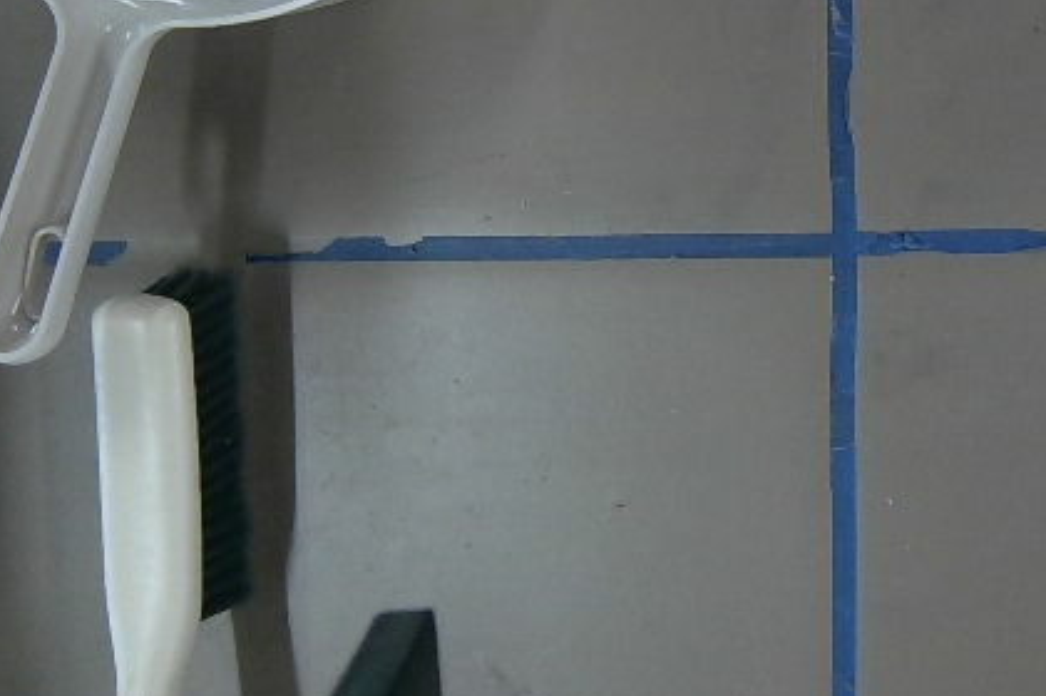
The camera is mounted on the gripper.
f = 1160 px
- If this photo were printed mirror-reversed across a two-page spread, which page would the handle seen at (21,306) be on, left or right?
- Right
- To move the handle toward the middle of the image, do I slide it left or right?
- Right
